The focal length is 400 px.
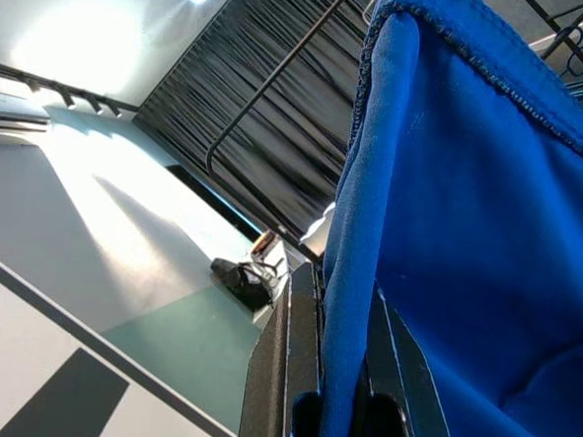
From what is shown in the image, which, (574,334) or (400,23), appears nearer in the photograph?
(400,23)

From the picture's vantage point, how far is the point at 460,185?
10.4cm

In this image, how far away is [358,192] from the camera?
2.96 inches

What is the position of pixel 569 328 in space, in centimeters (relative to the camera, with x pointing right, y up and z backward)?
(8.4, -3.3, -11.9)

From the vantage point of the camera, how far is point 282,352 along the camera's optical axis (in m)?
0.070

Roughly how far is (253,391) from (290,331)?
0.040ft

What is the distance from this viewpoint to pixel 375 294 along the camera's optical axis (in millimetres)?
83

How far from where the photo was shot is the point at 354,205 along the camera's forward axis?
7.4 centimetres

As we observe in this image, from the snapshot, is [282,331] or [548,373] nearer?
[282,331]

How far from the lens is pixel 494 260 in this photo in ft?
0.360

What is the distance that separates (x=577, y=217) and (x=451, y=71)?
5.6 centimetres

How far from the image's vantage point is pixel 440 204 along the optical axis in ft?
0.345

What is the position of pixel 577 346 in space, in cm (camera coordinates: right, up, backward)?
(8.8, -4.0, -12.2)

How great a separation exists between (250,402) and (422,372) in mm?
29

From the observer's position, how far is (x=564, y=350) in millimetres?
122

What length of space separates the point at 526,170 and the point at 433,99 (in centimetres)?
3.1

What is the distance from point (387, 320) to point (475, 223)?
0.047 m

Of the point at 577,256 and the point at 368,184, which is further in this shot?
the point at 577,256

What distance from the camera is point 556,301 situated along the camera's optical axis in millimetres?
115

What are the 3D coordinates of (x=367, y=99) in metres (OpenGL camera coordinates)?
(0.017, 0.027, -0.092)

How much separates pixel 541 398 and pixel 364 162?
0.101 meters
